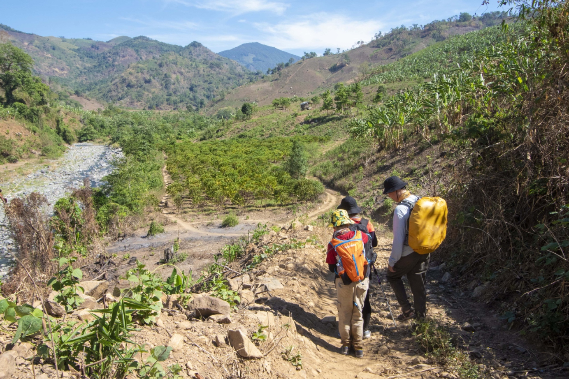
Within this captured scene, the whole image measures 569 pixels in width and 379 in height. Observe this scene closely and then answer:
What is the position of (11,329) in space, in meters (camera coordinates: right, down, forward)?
(-1.91, 0.98, 2.38)

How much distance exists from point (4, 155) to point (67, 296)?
31456 millimetres

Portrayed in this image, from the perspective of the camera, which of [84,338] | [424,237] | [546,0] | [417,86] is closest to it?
[84,338]

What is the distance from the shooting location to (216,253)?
10.1 meters

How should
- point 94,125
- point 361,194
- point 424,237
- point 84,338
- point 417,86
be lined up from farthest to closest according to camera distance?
point 94,125, point 417,86, point 361,194, point 424,237, point 84,338

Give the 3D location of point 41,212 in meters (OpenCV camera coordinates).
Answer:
(-8.13, 0.76, 11.33)

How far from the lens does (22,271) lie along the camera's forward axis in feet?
27.0

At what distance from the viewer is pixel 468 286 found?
430 cm

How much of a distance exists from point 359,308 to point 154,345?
179 cm

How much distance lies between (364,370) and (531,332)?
59.2 inches

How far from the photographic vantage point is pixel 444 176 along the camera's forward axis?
24.3 feet

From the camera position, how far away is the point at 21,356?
203 cm

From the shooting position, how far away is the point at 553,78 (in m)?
3.68

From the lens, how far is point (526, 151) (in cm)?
391

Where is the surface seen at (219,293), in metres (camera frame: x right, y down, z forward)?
(-0.74, 1.18, 3.86)

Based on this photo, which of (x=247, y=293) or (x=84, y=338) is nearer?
(x=84, y=338)

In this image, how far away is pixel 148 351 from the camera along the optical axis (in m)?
2.18

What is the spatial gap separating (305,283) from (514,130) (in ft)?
11.0

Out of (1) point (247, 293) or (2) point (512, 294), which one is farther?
(1) point (247, 293)

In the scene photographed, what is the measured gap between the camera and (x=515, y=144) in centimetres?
426

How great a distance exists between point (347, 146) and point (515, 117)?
17.5 m

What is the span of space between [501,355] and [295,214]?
10.6m

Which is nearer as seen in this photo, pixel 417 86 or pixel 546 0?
pixel 546 0
